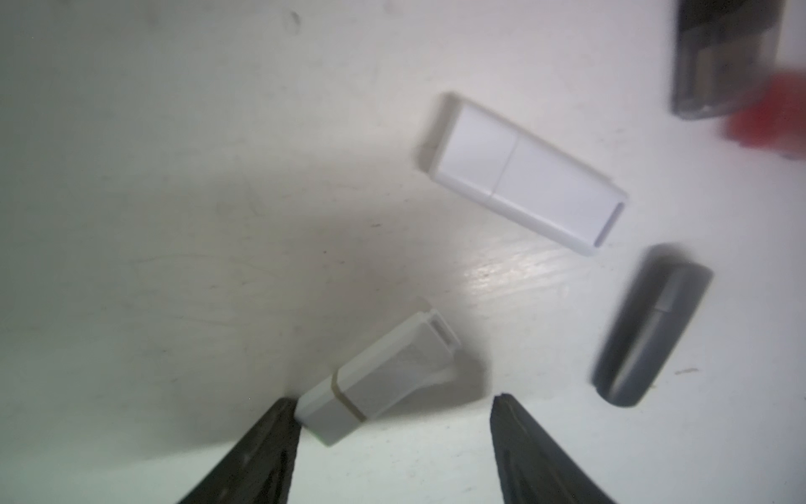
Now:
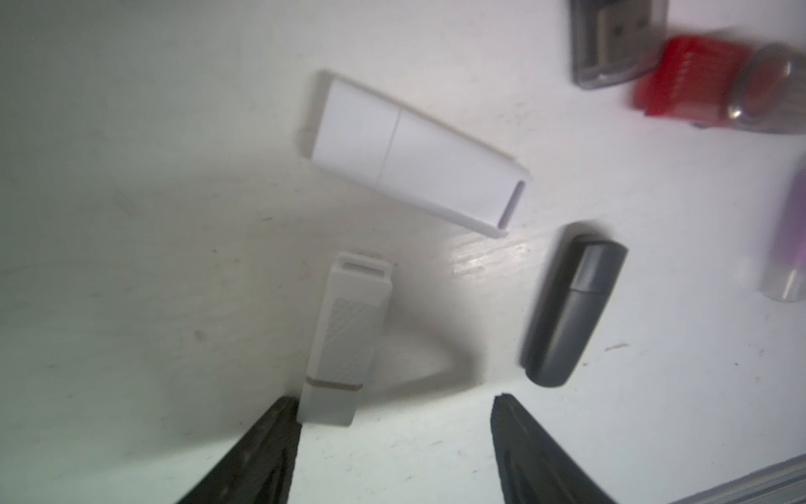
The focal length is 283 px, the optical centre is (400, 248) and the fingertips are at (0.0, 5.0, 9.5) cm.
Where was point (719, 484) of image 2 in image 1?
out of view
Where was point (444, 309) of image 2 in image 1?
[524, 322]
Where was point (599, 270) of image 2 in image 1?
[684, 292]
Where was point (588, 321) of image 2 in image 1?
[666, 343]
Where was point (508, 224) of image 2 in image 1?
[603, 243]
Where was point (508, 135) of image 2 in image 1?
[606, 158]
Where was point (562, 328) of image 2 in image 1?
[641, 348]
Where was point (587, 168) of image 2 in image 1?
[677, 193]
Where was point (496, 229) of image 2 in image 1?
[591, 247]
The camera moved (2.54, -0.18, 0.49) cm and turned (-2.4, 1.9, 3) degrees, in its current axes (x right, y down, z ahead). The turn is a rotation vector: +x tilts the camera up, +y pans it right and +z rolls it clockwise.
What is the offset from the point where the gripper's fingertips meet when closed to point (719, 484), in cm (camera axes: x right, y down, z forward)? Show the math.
In image 1: out of view, so can't triangulate
Depth by eye: about 15.6 cm
Right of the camera: about 17.7 cm
Down from the camera: about 12.2 cm
Offset = (right, down, depth) - fingertips = (17.7, 12.2, 15.6) - (0.0, 5.0, 9.5) = (17.7, 7.2, 6.1) cm
Between the fingers? no
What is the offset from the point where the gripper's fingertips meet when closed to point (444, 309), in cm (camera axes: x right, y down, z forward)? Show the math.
In image 1: (524, 322)
Lens distortion: small
Without the rotation = (524, 322) rotated by (2.4, -1.9, -3) degrees = (515, 302)
Disparity in x = 515 - 444 = 71 px
Pixels from centre = 515 - 400 = 115 px
Depth = (focal length * move right - pixels from centre * move ahead) / disparity = (283 * 2.54 - 115 * 0.49) / 71 = (718.82 - 56.35) / 71 = 662.47 / 71 = 9.3 cm
Right of the camera = (x - centre x) * depth / focal length = (444 - 400) * 9.3 / 283 = 1.4 cm
Down from the camera = (y - centre y) * depth / focal length = (309 - 248) * 9.3 / 283 = 2.0 cm
Offset = (right, down, depth) - fingertips = (1.4, 2.0, 9.3) - (0.0, 5.0, 9.5) = (1.4, -3.0, -0.2) cm
Between the fingers? no
